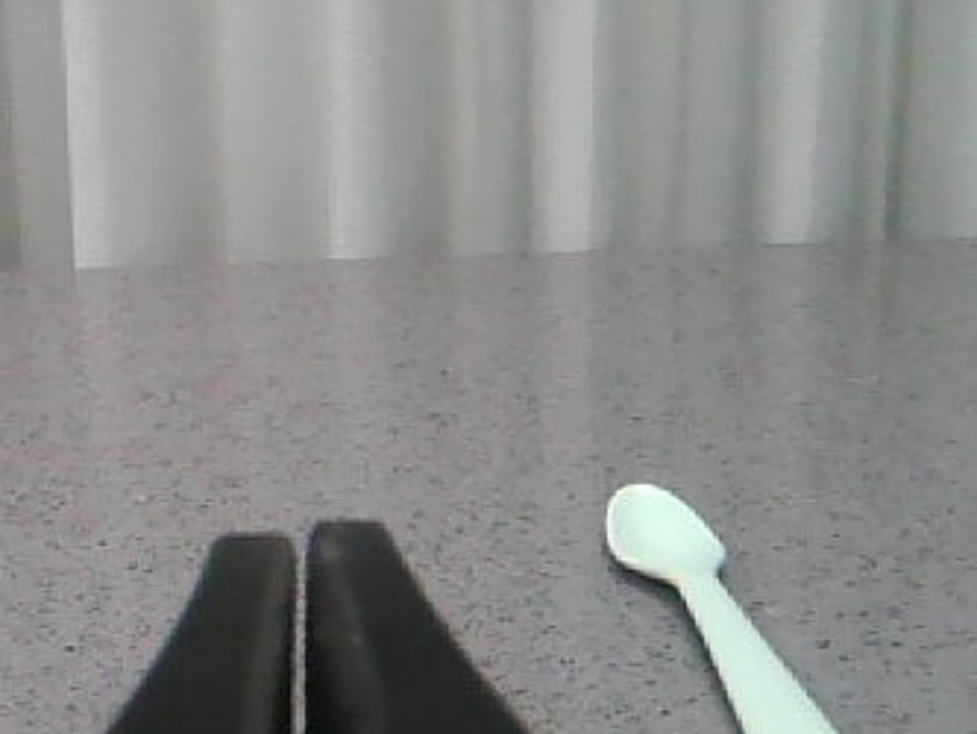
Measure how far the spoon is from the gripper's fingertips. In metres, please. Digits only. 0.331
